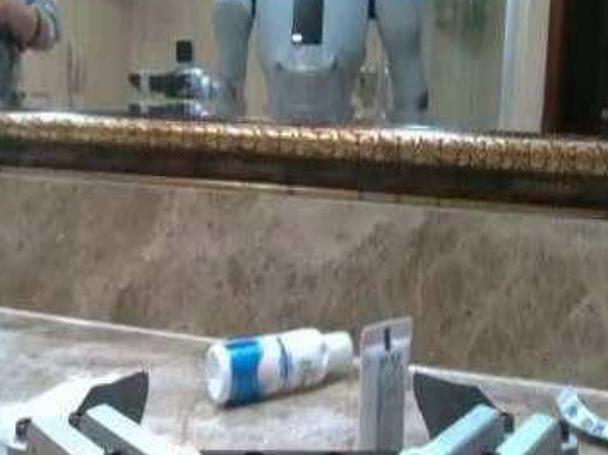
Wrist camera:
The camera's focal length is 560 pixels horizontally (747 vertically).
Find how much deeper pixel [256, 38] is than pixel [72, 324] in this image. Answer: Approx. 810 mm.
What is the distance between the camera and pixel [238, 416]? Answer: Approx. 459 mm.
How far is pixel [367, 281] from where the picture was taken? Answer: Approx. 576 mm.
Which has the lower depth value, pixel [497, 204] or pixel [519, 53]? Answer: Pixel [497, 204].
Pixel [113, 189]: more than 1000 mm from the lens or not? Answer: No.
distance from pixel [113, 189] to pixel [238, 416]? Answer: Approx. 260 mm.
